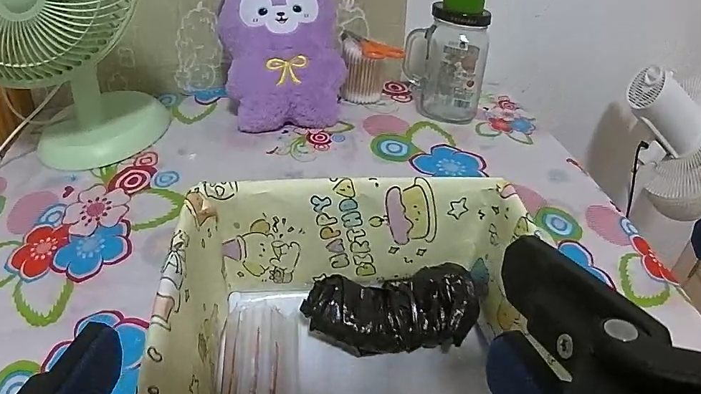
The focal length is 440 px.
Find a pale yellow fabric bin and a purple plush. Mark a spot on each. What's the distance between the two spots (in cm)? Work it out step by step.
Pale yellow fabric bin: at (274, 236), depth ≈ 26.1 cm
Purple plush: at (279, 18), depth ≈ 46.1 cm
Offset in the image plane ≈ 22.4 cm
Depth offset = 46.1 - 26.1 = 20.0 cm
Distance = sqrt(offset in the image plane^2 + depth offset^2) = sqrt(22.4^2 + 20.0^2) = 30.0 cm
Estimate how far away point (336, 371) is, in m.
0.249
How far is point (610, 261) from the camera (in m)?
0.322
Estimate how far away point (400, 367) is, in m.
0.250
